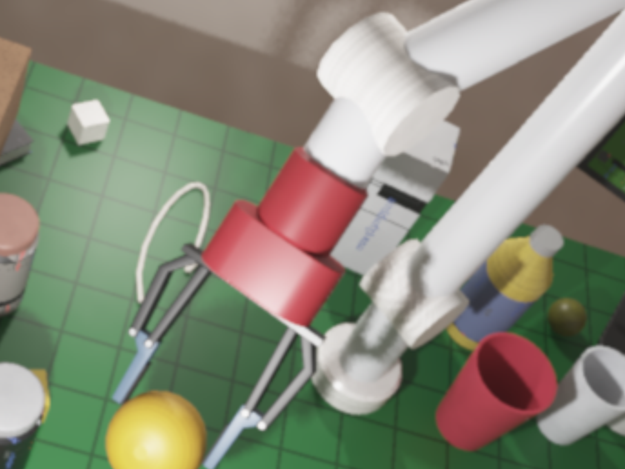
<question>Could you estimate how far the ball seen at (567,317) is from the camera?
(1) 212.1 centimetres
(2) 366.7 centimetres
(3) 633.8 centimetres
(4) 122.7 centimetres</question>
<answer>4</answer>
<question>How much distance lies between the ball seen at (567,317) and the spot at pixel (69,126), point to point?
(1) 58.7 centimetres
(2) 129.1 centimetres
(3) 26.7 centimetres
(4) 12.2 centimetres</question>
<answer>1</answer>
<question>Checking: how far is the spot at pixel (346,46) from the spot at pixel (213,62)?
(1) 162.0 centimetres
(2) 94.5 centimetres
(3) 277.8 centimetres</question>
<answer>2</answer>
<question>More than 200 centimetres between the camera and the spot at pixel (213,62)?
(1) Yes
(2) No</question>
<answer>2</answer>
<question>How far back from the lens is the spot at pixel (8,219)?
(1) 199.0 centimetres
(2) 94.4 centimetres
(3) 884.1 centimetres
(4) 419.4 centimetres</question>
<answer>2</answer>
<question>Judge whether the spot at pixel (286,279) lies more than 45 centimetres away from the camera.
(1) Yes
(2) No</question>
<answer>1</answer>
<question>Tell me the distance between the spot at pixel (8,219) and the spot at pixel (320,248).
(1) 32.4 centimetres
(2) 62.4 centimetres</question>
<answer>1</answer>
